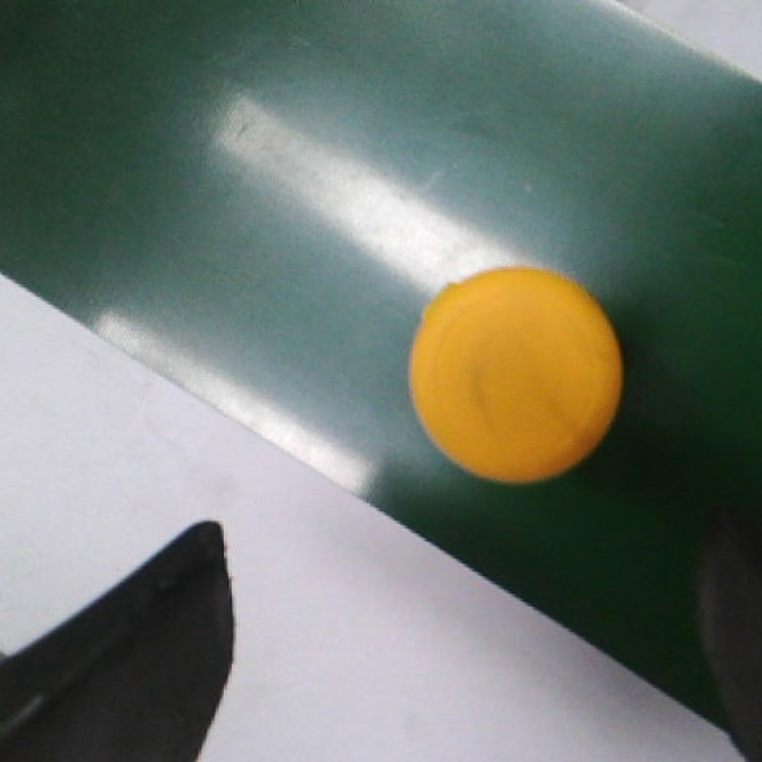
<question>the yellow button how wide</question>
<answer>approximately 1.7 in</answer>
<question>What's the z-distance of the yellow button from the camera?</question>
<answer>approximately 6.1 in</answer>
